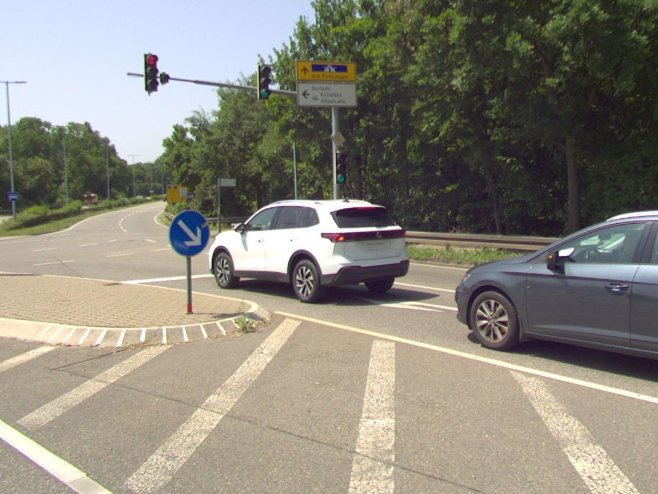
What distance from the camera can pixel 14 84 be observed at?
4347 cm

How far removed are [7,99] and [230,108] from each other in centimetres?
1532

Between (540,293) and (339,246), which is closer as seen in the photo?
(540,293)

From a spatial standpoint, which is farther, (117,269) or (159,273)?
(117,269)

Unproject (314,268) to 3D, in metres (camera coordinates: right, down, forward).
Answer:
(-0.22, 0.33, 9.78)

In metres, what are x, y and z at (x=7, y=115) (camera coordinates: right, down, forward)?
(-22.17, -8.92, 43.36)

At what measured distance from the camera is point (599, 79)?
16034 millimetres

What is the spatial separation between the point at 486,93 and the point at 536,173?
127 inches

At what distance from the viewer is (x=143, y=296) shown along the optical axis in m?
9.85

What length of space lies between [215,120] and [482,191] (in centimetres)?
2651

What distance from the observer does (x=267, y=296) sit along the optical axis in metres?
10.7

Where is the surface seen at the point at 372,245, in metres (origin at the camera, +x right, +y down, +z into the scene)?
(0.71, -0.03, 9.73)

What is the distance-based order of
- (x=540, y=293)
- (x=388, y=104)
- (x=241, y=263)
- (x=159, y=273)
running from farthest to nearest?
(x=388, y=104)
(x=159, y=273)
(x=241, y=263)
(x=540, y=293)

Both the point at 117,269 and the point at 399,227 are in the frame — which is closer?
the point at 399,227

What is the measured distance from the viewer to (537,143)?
2097 centimetres

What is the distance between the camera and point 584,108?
16.9 meters

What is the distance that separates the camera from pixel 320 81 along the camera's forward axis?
2325 centimetres

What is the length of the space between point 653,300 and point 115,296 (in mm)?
7787

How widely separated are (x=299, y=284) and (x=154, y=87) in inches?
459

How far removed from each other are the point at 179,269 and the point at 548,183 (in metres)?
12.5

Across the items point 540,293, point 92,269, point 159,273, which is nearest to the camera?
point 540,293

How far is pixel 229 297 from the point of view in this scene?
427 inches

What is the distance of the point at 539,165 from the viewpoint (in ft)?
76.4
